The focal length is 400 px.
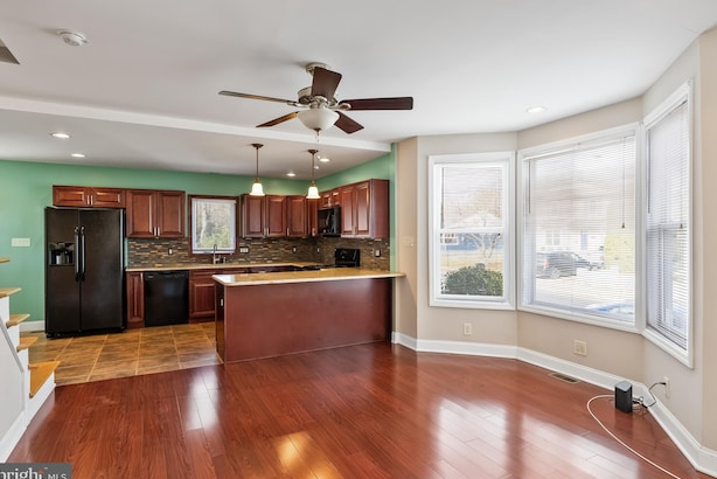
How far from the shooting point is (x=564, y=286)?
150 inches

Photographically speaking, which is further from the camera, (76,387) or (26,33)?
(76,387)

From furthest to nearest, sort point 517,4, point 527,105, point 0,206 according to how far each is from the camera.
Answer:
point 0,206
point 527,105
point 517,4

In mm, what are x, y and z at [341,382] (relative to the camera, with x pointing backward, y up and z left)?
(-3579, -1290, 151)

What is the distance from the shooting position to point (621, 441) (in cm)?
252

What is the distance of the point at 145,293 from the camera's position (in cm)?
590

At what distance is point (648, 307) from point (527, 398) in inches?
47.0

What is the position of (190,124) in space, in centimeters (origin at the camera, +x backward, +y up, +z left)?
(-389, 112, 163)

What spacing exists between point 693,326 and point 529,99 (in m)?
2.01

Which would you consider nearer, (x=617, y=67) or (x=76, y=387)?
(x=617, y=67)

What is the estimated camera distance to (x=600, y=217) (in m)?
3.50

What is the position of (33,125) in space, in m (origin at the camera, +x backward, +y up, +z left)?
(-3.73, 1.05, 3.01)

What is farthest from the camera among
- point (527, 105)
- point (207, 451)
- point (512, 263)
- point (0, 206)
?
point (0, 206)

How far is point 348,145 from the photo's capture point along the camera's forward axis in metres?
4.74

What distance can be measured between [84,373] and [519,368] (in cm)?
423

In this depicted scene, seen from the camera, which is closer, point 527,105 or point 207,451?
point 207,451

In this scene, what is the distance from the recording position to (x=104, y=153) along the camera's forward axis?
5.03 m

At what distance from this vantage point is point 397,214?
4.88 m

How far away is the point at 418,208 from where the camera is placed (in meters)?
4.59

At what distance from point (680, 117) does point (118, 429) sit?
14.1ft

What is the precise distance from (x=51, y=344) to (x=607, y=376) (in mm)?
6179

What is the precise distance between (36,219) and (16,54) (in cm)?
416

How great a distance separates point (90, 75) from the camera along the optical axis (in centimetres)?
280
